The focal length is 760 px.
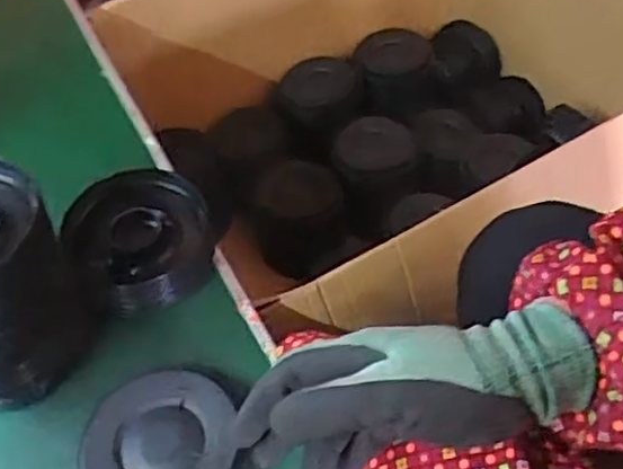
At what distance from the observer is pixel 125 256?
0.664 metres

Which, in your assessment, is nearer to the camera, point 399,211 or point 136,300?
point 136,300

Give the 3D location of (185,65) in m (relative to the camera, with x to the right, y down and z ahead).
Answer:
(-0.183, -0.246, 1.116)

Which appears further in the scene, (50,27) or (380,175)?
(380,175)

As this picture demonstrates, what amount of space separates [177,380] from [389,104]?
0.665m

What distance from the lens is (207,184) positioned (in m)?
1.031

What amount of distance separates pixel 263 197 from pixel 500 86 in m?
0.436

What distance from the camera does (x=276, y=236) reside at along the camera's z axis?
41.53 inches

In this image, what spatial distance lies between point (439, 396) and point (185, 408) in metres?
0.278

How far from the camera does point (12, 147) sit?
898 millimetres

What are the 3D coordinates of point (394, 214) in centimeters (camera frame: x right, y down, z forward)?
(12.0, -2.8, 108.8)

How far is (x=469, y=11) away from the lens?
1188 millimetres

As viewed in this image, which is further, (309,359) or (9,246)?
(9,246)

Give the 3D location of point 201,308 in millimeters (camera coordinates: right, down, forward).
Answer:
(-91, 61, 647)

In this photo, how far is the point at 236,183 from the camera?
104.4cm

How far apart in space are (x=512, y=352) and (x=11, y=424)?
42.7cm

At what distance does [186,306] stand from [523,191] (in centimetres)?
36.5

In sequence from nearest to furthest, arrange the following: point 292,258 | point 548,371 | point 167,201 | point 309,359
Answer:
point 548,371, point 309,359, point 167,201, point 292,258

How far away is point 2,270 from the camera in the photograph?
51.9cm

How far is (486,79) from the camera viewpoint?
3.904 ft

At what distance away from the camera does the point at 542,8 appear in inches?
45.12

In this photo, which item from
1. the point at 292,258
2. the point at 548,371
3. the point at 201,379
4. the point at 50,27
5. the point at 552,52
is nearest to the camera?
the point at 548,371

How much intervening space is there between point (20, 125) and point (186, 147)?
212mm
